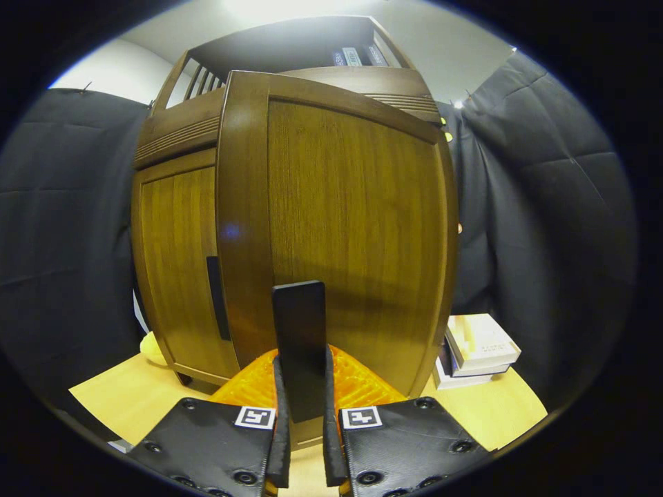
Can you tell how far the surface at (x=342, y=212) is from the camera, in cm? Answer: 17.9 cm
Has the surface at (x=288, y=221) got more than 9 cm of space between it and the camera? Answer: yes
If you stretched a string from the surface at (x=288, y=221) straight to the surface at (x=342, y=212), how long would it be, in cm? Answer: 4.7 cm
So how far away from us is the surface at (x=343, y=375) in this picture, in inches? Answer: 3.9 in
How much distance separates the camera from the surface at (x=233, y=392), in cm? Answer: 7.4 cm
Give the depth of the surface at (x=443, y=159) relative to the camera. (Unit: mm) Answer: 232 mm
